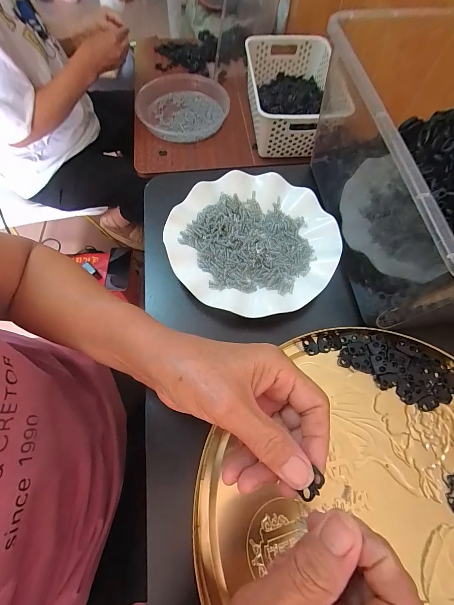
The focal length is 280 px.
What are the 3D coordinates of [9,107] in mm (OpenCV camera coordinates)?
(-457, -409, 583)

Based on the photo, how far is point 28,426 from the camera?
8.19 inches

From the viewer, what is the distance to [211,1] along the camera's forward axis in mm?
1050

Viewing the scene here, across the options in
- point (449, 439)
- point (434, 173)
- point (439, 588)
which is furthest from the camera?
point (434, 173)

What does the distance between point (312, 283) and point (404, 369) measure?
0.392 feet

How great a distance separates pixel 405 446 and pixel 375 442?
2.7 centimetres

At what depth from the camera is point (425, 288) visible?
24.7 centimetres

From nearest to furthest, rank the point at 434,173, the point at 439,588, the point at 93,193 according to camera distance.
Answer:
1. the point at 439,588
2. the point at 434,173
3. the point at 93,193

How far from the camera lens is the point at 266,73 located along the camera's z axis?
0.773 metres

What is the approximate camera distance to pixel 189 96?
0.788m

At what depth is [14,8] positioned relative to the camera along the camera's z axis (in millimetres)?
578

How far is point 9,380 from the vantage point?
7.85 inches

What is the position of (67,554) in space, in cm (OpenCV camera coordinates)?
(-15.1, 23.8, 26.3)

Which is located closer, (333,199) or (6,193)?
(333,199)

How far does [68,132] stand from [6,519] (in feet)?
2.813

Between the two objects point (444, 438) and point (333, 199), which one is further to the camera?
point (333, 199)

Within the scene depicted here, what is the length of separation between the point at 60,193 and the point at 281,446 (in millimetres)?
894

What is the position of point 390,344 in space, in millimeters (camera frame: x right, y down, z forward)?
(161, 42, 275)

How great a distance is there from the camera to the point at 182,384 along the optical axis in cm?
17.0

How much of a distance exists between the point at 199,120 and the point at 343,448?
80.6cm

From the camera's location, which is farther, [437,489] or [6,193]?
[6,193]

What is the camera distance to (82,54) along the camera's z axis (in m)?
0.676

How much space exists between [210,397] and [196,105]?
0.843 metres
